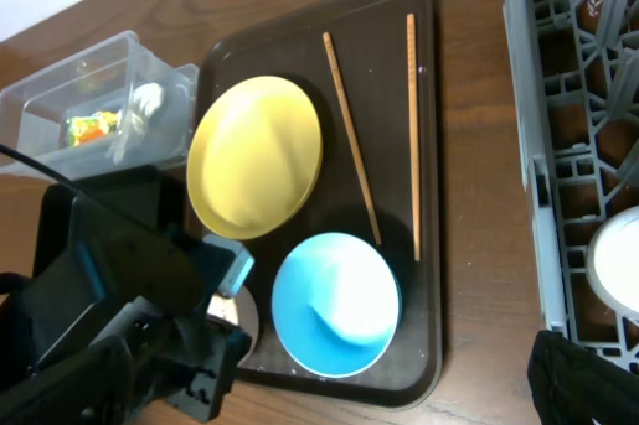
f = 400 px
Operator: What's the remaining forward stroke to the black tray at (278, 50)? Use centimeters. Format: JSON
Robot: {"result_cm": 43.3}
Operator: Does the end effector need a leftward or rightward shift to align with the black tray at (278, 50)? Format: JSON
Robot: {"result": "left"}
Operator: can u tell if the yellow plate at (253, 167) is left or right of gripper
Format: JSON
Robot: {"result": "left"}
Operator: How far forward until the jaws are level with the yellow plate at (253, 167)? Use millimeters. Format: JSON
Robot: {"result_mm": 367}
